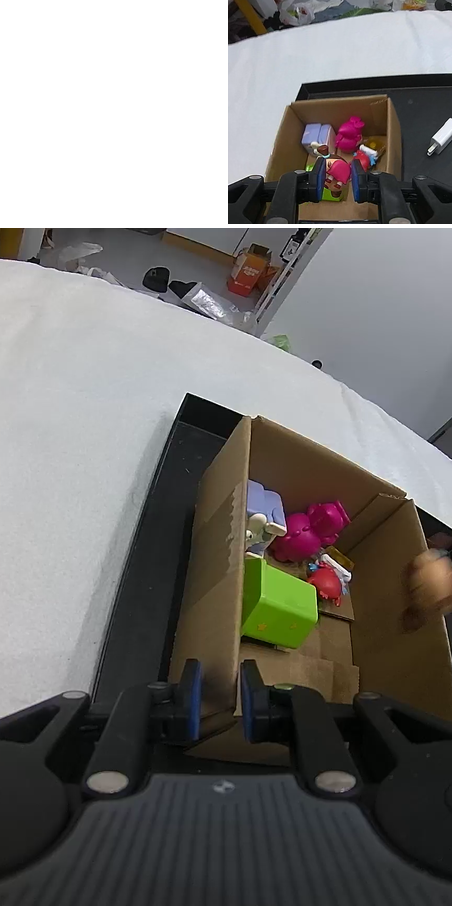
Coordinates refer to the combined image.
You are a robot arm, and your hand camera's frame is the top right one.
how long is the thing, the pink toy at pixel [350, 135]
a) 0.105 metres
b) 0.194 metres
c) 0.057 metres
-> c
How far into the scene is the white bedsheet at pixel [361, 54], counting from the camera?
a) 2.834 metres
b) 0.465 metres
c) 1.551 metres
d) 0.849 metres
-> b
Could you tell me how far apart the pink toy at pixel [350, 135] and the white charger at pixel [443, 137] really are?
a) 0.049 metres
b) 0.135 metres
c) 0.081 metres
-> b
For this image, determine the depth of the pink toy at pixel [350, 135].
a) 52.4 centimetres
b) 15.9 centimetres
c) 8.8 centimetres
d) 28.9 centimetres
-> d
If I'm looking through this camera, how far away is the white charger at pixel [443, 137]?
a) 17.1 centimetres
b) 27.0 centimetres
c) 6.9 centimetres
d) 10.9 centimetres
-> b
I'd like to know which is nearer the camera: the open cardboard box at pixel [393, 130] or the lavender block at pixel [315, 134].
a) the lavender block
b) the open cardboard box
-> b
